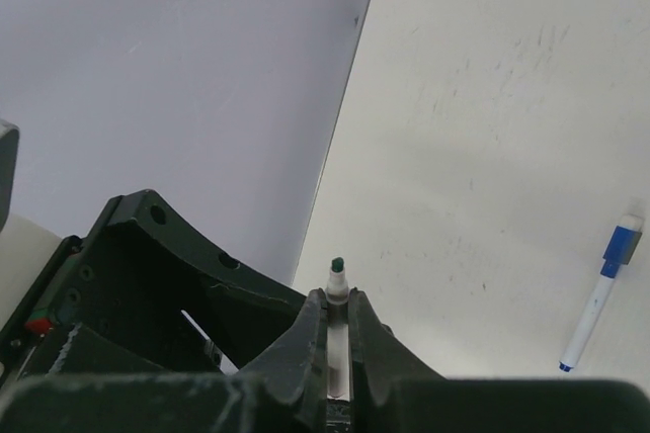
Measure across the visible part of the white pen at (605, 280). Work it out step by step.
True size ≈ 11.3 cm
Edges: (564, 370), (635, 216)
Size in pixels = √((635 - 564)² + (370 - 216)²) = 170 px
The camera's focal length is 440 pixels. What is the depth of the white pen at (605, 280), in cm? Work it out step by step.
Depth = focal length · true size / size in pixels = 440 · 11.3 / 170 = 29.2 cm
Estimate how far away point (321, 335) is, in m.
0.10
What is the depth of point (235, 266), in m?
0.17
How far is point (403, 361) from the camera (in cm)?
8.6
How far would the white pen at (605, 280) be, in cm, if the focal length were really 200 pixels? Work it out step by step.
Depth = focal length · true size / size in pixels = 200 · 11.3 / 170 = 13.3 cm
